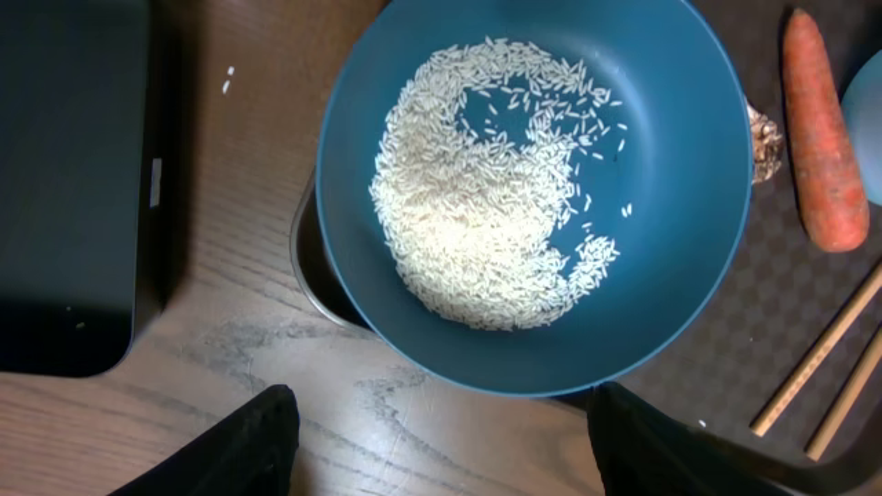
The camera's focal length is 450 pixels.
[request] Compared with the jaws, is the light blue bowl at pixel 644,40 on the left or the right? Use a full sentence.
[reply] To center on the light blue bowl at pixel 644,40, the arm must translate right.
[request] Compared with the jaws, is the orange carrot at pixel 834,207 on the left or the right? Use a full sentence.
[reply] To center on the orange carrot at pixel 834,207, the arm must translate right.
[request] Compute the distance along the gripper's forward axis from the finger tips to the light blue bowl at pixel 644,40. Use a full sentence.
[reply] Along the tool axis, the light blue bowl at pixel 644,40 sits beyond the tool tip by 7in.
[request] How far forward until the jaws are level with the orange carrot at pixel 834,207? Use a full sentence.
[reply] The remaining forward travel before the fingers are even with the orange carrot at pixel 834,207 is 6in.
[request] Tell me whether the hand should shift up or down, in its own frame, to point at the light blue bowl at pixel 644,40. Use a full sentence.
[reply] In the gripper frame, the vertical direction toward the light blue bowl at pixel 644,40 is up.
